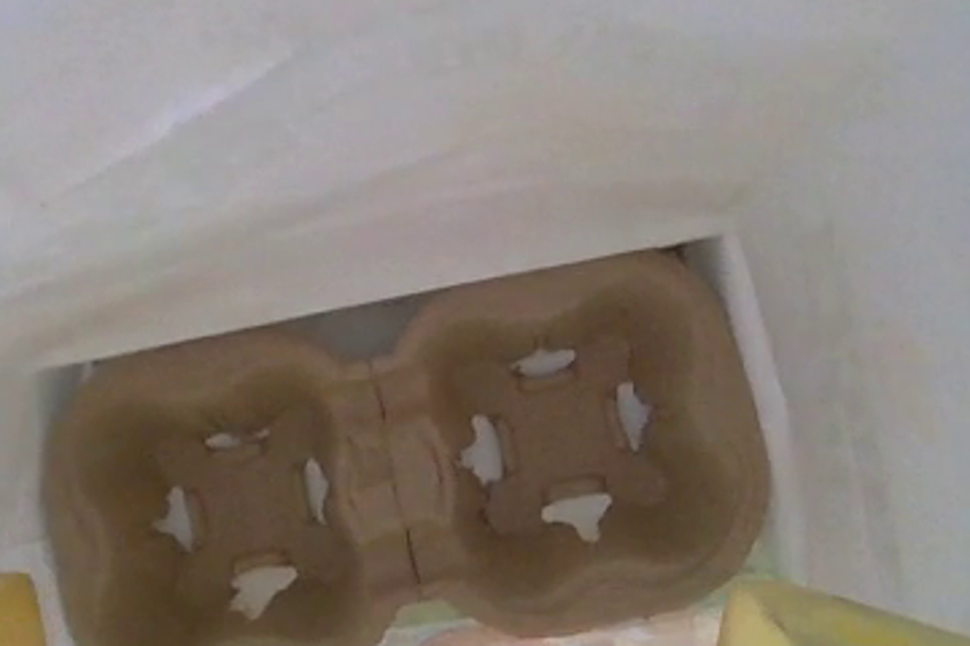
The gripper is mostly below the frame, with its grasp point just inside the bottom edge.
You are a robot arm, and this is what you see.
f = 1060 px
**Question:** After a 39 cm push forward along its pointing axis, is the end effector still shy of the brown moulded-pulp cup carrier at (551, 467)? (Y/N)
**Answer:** N.

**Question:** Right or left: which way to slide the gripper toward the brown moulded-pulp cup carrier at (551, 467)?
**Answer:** Right.

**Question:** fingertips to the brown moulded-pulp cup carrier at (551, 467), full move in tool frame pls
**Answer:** Right by 5.7 cm, down by 15.0 cm, forward by 21.3 cm.

